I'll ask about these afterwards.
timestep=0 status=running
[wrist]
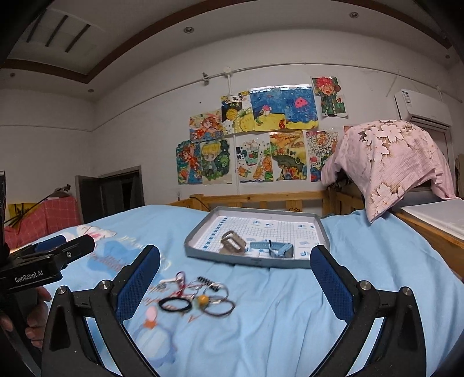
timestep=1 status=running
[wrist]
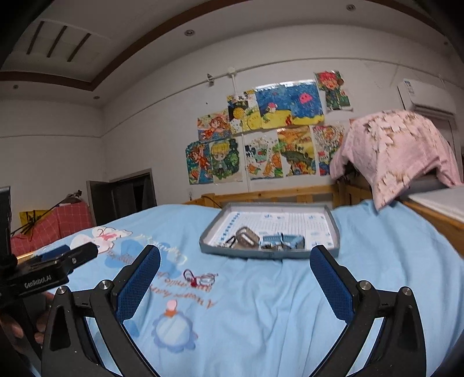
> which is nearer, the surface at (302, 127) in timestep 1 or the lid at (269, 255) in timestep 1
lid at (269, 255) in timestep 1
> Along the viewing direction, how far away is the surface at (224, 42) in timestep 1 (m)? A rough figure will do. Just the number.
1.2
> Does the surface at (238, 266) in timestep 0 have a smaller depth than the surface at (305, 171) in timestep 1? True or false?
True
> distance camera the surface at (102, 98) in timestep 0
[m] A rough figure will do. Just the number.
1.8
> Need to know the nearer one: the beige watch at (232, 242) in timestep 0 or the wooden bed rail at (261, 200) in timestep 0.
beige watch
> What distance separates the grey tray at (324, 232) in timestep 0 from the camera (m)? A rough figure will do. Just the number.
0.4
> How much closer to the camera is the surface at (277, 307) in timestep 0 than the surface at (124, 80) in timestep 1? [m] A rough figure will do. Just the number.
1.3
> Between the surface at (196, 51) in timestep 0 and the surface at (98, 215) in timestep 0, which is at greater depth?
surface at (98, 215) in timestep 0
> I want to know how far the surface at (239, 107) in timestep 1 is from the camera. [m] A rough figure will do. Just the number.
1.3
